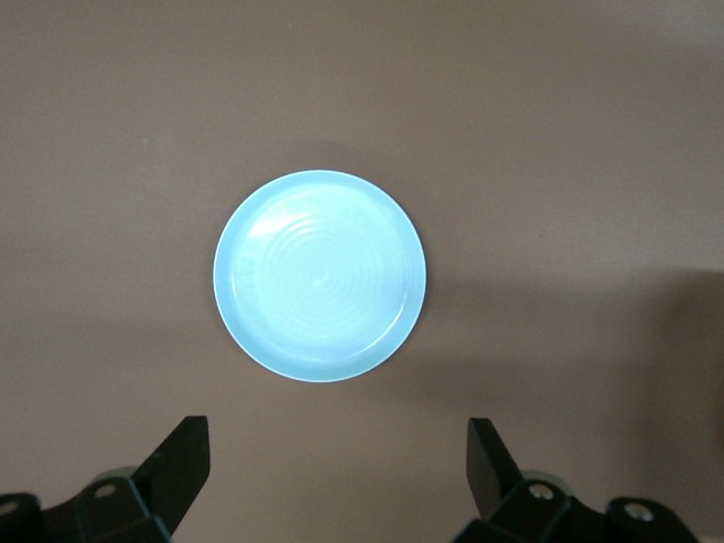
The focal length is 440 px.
The camera is separated from the surface at (563, 158) by 40 cm.
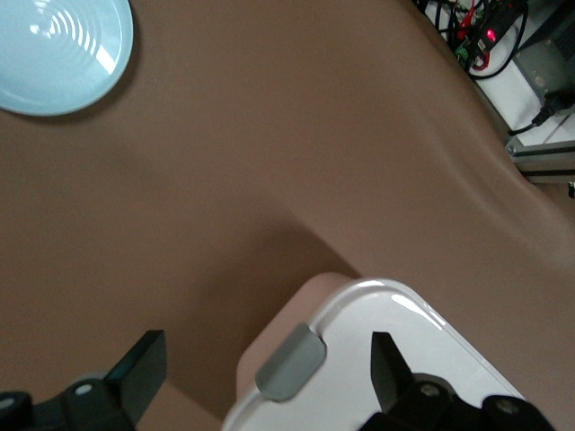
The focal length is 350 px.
The camera is separated from the surface at (108, 104) by 38 cm.
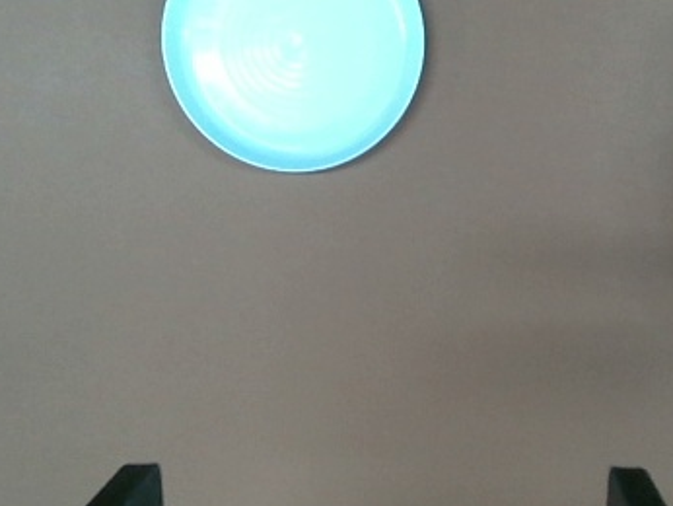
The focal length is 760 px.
The camera is separated from the surface at (605, 413) by 58 cm.
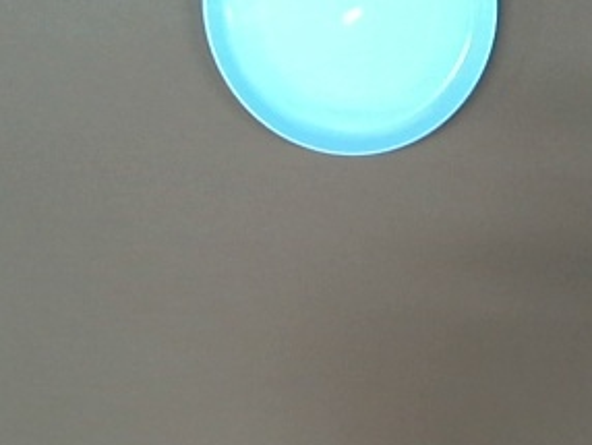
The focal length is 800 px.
The camera is separated from the surface at (247, 319) by 60 cm.
